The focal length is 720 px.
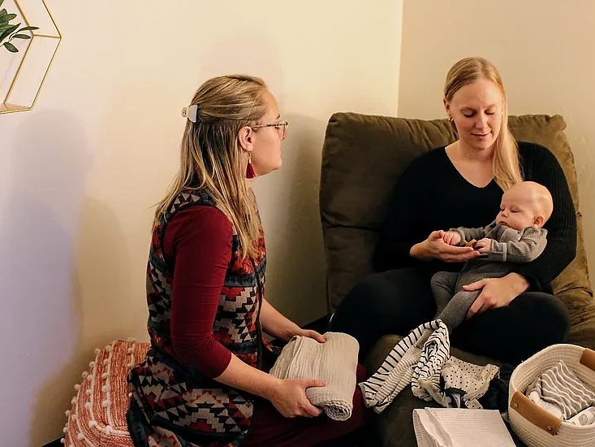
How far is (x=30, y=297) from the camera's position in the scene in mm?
1711

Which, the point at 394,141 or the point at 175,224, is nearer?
the point at 175,224

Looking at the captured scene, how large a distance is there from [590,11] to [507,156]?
27.9 inches

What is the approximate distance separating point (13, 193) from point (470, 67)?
119cm

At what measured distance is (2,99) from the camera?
1543 mm

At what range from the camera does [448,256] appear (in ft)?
6.11

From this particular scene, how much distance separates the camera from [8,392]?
172 centimetres

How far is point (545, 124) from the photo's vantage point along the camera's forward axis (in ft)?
7.41

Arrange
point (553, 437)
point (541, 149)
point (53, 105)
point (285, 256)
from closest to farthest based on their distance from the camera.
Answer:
point (553, 437) → point (53, 105) → point (541, 149) → point (285, 256)

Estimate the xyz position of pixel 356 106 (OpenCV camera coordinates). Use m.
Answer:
(0.21, -0.42, 2.59)

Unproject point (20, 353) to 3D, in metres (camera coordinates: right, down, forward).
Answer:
(-0.65, 0.31, 1.72)

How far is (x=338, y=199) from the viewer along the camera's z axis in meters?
2.20

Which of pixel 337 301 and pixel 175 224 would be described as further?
pixel 337 301

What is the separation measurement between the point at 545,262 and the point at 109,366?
3.70 ft

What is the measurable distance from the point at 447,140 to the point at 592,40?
23.2 inches

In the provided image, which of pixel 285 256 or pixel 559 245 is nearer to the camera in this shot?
pixel 559 245

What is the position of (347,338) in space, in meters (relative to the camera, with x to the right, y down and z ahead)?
(0.12, 0.27, 1.71)

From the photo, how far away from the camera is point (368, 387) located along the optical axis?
1590mm

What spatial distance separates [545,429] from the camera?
1345mm

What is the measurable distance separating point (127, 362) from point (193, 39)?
852 millimetres

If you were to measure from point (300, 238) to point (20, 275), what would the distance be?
1.05 m

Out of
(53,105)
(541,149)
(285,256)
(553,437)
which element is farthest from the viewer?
(285,256)

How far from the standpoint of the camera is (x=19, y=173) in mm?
1616
